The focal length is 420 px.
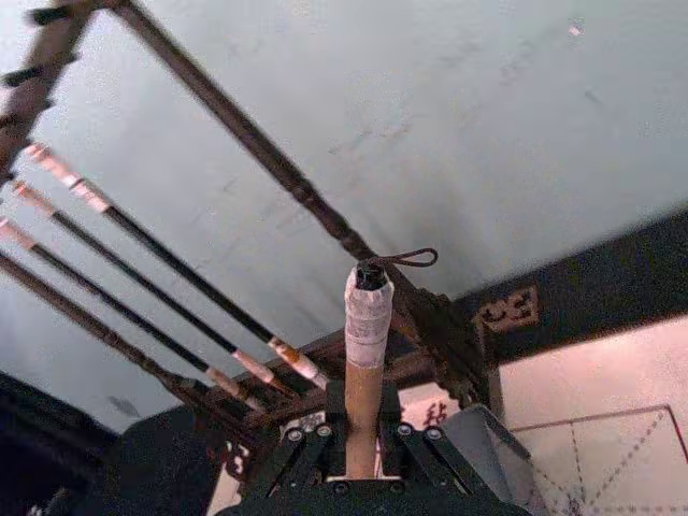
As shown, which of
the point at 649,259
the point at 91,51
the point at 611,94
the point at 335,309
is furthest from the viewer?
the point at 335,309

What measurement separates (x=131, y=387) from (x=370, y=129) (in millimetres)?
671

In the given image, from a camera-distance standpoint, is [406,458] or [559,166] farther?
[559,166]

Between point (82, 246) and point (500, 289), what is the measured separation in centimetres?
47.3

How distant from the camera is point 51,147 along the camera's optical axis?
40.9 centimetres

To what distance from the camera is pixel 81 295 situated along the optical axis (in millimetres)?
579

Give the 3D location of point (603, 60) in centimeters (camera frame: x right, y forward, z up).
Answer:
(16.0, 25.6, 12.1)

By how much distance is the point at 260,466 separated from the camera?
41.8cm

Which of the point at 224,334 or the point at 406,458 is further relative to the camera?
the point at 224,334

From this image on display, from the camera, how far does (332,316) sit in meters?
0.483

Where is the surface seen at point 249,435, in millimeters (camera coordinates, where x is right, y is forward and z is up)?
(-92, 422, -178)

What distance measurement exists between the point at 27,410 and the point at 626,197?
1048 mm

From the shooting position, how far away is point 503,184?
0.325 meters

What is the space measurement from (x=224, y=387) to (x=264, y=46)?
26.8 cm

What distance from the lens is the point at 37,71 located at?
0.211 m

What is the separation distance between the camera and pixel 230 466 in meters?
0.401

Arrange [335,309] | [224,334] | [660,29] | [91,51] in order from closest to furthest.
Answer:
[660,29]
[91,51]
[335,309]
[224,334]

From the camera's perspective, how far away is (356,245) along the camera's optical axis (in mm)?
245

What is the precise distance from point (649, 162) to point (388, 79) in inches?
7.45

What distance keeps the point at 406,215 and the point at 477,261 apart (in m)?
0.079

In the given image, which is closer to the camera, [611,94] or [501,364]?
[611,94]

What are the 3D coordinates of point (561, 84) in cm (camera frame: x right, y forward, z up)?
(14.1, 27.0, 11.2)

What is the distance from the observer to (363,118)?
315 millimetres
